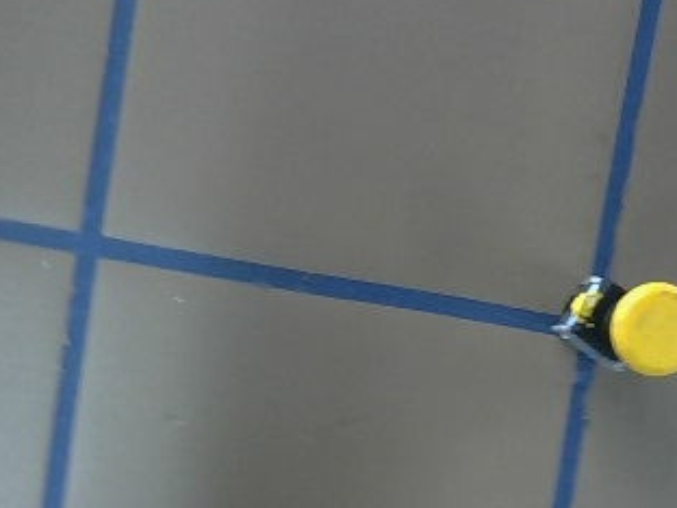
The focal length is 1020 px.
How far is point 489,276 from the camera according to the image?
48.2cm

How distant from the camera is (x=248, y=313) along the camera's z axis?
470 mm

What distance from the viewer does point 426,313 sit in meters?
0.48

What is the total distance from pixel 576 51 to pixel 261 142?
155 mm

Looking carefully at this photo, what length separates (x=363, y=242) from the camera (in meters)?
0.48

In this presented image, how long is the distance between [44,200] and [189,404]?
11.3 centimetres

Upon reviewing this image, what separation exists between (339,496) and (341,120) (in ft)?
0.58

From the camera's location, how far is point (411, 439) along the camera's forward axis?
476 mm

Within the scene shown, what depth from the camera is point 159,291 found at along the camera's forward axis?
46.6 centimetres

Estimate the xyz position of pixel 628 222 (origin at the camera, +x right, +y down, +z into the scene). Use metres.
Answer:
(0.139, -0.015, 0.489)

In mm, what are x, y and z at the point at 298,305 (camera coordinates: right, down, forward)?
(-19, 24, 472)

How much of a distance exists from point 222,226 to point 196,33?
8.7 cm

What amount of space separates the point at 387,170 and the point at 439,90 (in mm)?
45

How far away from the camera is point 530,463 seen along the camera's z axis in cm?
48.2

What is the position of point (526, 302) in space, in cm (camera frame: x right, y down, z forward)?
(9.0, 2.3, 48.3)

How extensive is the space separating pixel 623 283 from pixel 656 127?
2.99 inches

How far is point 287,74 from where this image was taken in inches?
18.66

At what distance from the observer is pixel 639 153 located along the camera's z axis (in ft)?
1.61
